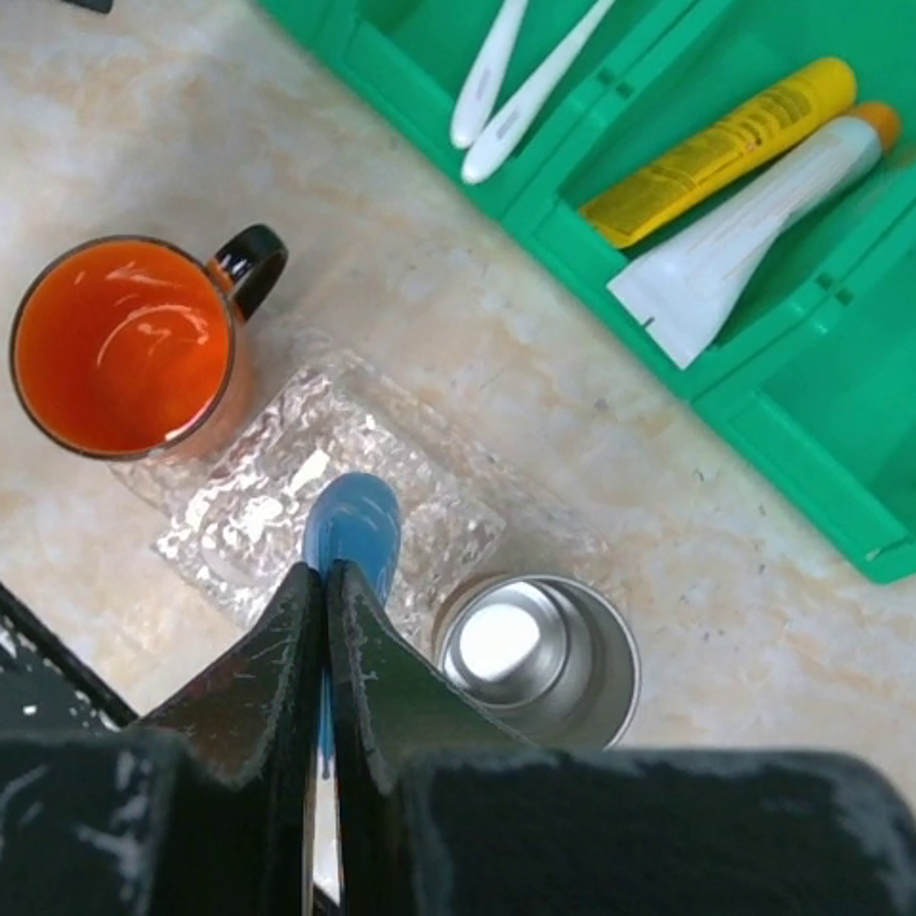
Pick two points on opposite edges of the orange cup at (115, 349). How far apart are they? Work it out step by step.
Actual size ~ 9.3 cm
Edges: (10, 358), (246, 339)
Size in the image = sqrt((246 - 10)**2 + (358 - 339)**2) = 237 px
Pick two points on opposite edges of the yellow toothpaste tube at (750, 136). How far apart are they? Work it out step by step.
Actual size ~ 14.3 cm
Edges: (600, 231), (852, 73)
Size in the image = sqrt((852 - 600)**2 + (231 - 73)**2) = 297 px
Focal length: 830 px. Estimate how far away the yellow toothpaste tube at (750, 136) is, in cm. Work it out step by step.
Distance from the camera = focal length * actual size / size in the image = 830 * 14.3 / 297 = 40.0 cm
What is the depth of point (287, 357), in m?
0.408
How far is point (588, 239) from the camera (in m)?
0.362
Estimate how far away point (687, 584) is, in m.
0.401
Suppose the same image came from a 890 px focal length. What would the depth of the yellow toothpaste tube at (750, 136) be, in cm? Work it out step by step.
Distance from the camera = focal length * actual size / size in the image = 890 * 14.3 / 297 = 42.9 cm
